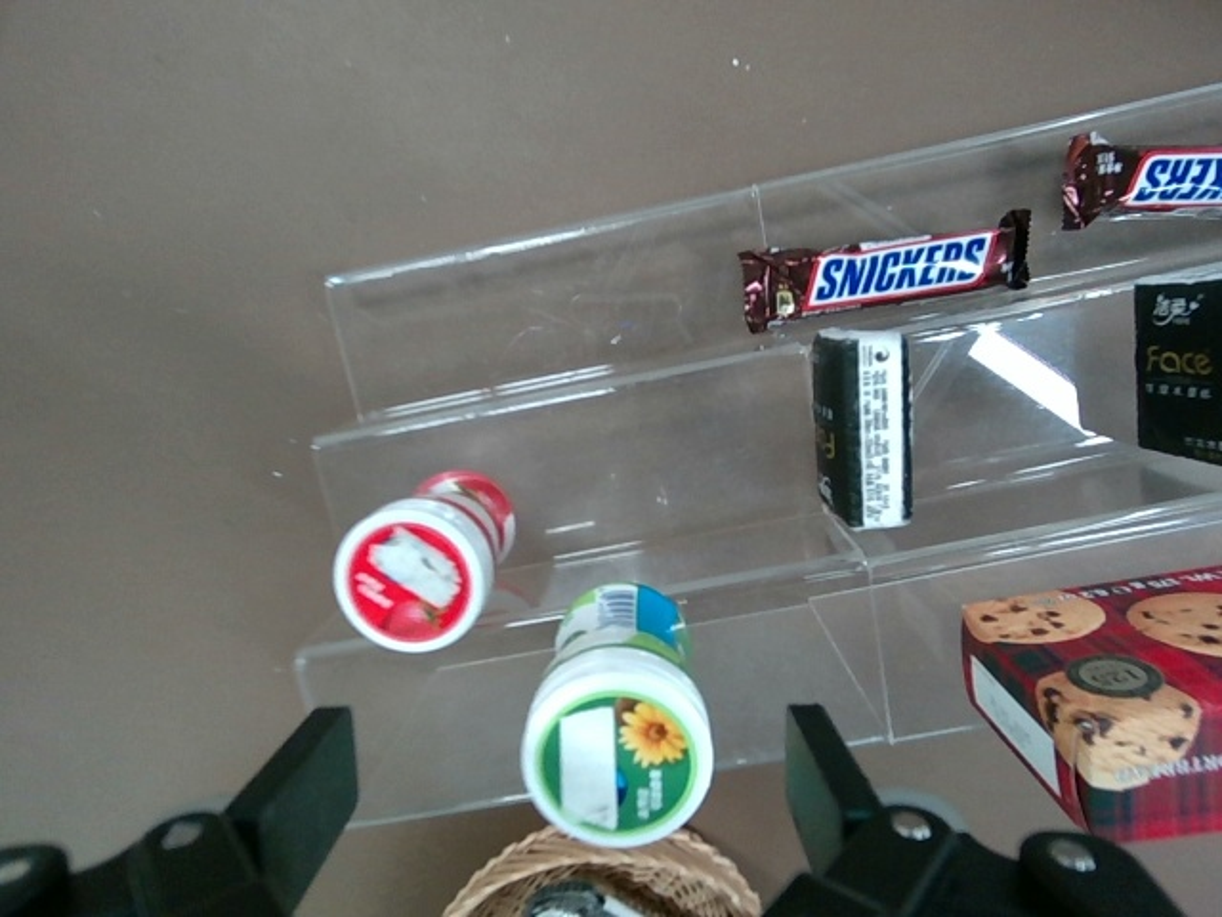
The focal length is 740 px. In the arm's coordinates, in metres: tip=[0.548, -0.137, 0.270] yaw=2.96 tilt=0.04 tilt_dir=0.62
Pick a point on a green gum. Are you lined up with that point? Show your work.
Green gum: at (615, 723)
Where the gripper would land: (616, 480)
Offset right in the picture: about 0.007 m
Offset up in the picture: about -0.026 m
Picture right, in the arm's axes = (cos(yaw), sin(yaw)) = (cos(2.96), sin(2.96)) = (-0.984, 0.181)
Picture up, in the arm's axes = (-sin(yaw), cos(yaw)) = (-0.181, -0.984)
Move = offset right * picture right + offset up * picture up = 0.007 * (-0.984, 0.181) + (-0.026) * (-0.181, -0.984) = (-0.002, 0.027) m
New position = tip + move = (0.548, -0.137) + (-0.002, 0.027) = (0.546, -0.110) m
Distance to move = sqrt((-0.002)^2 + 0.027^2) = 0.027 m
Lined up (within 0.02 m)? 0.027 >= 0.02, so no
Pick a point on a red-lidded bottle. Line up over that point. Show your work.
Red-lidded bottle: at (419, 562)
Where the gripper would land: (616, 480)
Offset right in the picture: about -0.064 m
Offset up in the picture: about 0.002 m
Picture right, in the arm's axes = (cos(yaw), sin(yaw)) = (cos(2.96), sin(2.96)) = (-0.984, 0.181)
Picture up, in the arm's axes = (-sin(yaw), cos(yaw)) = (-0.181, -0.984)
Move = offset right * picture right + offset up * picture up = -0.064 * (-0.984, 0.181) + 0.002 * (-0.181, -0.984) = (0.063, -0.014) m
New position = tip + move = (0.548, -0.137) + (0.063, -0.014) = (0.611, -0.151) m
Distance to move = sqrt(0.063^2 + (-0.014)^2) = 0.065 m
Lined up already (within 0.02 m)? 0.065 >= 0.02, so no
